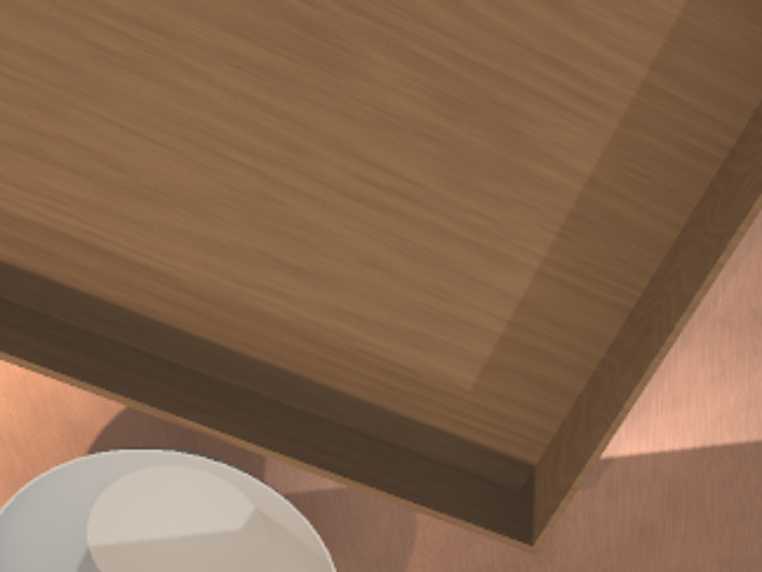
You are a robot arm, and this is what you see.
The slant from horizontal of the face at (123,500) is 0 degrees.
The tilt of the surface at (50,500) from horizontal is 50 degrees.
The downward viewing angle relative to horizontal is 68 degrees.
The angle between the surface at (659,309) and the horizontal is 90 degrees.
